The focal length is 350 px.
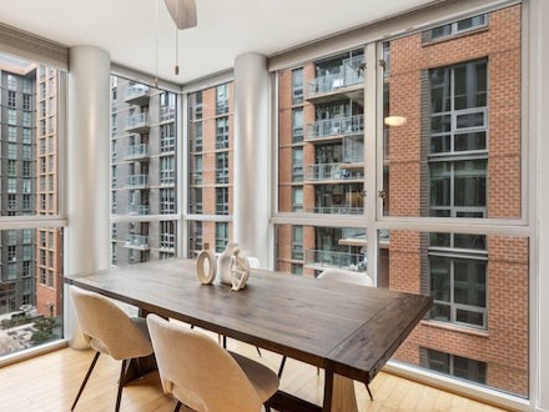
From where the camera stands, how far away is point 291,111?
3.47m

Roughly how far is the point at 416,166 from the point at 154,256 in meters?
2.94

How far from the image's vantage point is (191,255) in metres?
4.26

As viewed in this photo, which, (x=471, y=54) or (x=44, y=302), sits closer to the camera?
(x=471, y=54)

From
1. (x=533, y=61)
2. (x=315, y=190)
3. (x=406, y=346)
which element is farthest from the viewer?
(x=315, y=190)

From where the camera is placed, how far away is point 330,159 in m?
3.18

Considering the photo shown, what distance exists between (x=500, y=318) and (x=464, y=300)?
23cm

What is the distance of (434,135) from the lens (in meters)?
2.66

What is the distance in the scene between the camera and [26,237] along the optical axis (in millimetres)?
2920

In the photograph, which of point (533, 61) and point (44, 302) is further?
point (44, 302)

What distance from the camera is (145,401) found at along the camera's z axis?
2.24m

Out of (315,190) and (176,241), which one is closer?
(315,190)

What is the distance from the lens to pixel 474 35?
2547 mm

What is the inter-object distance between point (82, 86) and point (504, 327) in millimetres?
3822

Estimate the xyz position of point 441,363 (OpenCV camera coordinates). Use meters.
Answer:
(1.22, 1.17, 2.61)

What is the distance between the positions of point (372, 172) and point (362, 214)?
1.14 feet

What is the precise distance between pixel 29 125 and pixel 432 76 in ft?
11.0

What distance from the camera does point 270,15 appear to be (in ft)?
8.80

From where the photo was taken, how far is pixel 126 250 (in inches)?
146

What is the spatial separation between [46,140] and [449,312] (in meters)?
3.64

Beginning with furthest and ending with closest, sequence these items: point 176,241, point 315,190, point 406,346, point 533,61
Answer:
point 176,241 > point 315,190 > point 406,346 > point 533,61

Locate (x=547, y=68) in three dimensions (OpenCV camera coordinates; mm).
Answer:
(1598, -808, 2162)

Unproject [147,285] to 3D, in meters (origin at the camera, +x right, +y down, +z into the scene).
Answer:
(-0.80, 0.50, 2.15)
